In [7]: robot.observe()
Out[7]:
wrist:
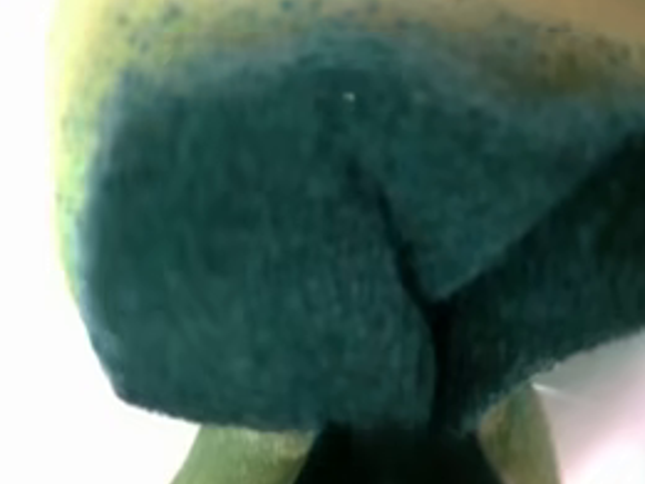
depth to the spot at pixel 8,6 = 86 mm
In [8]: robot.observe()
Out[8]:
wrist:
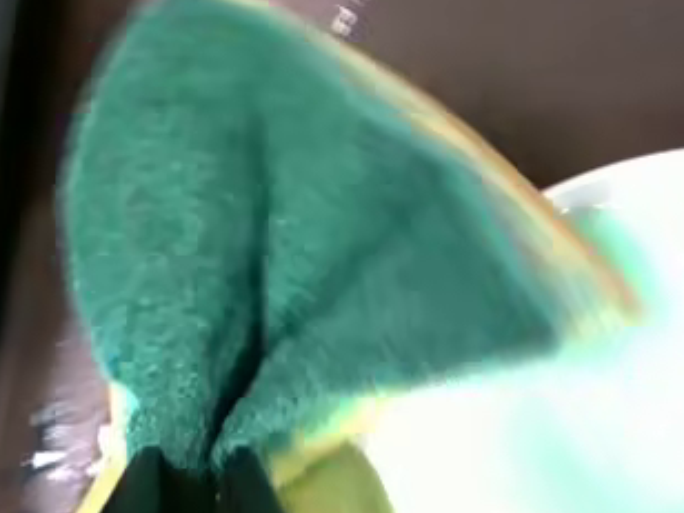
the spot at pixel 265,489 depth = 80 mm
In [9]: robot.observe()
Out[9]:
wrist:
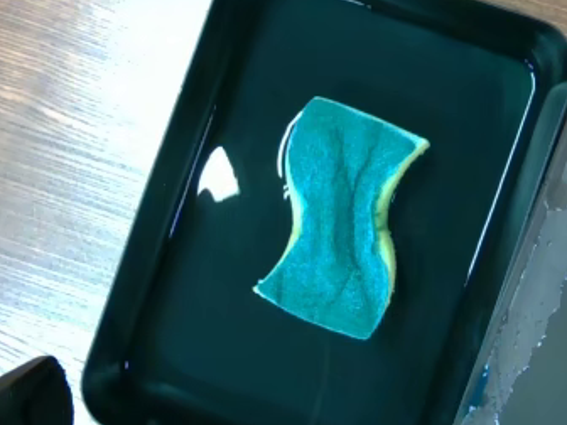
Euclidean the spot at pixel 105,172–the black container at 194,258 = 74 mm
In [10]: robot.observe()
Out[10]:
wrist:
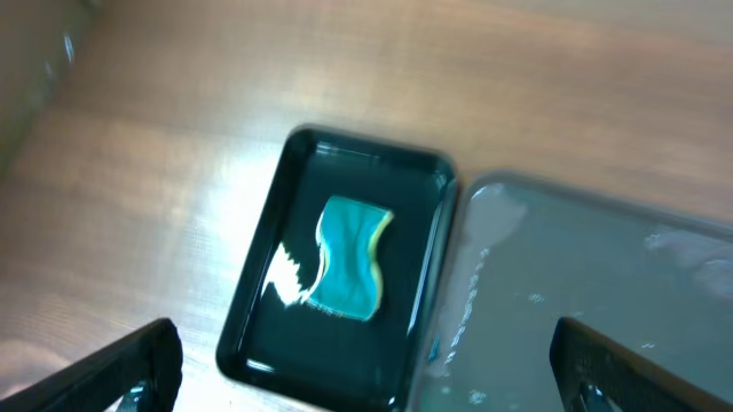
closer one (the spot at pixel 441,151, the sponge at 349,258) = the sponge at 349,258
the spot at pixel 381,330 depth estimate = 378 mm
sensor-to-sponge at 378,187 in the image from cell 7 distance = 82 mm
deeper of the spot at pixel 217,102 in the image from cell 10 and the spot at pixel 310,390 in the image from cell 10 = the spot at pixel 217,102 in the image from cell 10
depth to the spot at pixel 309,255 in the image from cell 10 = 402 mm
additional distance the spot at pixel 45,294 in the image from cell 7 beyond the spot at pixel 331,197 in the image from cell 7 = 33 mm
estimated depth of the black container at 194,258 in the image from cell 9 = 324 mm
